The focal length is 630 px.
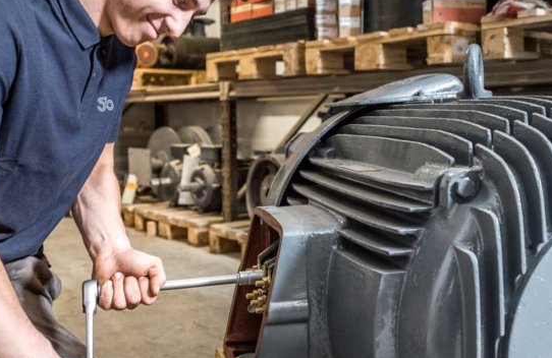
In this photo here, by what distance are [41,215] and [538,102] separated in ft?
3.52

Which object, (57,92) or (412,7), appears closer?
(57,92)

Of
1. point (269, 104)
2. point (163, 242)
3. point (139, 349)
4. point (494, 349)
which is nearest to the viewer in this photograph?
point (494, 349)

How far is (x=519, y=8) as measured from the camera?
2349 millimetres

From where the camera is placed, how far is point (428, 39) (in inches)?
104

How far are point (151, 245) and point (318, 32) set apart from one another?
1929mm

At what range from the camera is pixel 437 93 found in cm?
149

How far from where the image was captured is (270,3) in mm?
3687

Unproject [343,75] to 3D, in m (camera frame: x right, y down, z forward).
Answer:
(0.37, -0.56, 3.39)

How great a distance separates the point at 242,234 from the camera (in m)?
3.76

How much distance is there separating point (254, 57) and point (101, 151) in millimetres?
2288

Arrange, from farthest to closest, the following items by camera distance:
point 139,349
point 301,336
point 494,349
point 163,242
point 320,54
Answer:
1. point 163,242
2. point 320,54
3. point 139,349
4. point 301,336
5. point 494,349

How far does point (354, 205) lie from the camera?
1220mm

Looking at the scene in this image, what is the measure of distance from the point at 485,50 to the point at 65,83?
1760 millimetres

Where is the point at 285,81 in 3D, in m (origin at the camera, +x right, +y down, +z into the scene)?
(0.06, -0.58, 3.72)

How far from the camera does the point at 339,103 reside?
5.26 feet

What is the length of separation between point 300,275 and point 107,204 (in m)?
0.70

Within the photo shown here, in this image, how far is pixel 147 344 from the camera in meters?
2.58

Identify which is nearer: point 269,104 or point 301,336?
point 301,336

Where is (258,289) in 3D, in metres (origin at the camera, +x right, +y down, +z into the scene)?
(-0.04, 0.22, 1.30)

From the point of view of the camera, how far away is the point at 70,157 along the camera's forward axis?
4.47ft

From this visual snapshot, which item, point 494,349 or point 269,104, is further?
point 269,104

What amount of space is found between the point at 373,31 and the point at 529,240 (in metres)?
2.28
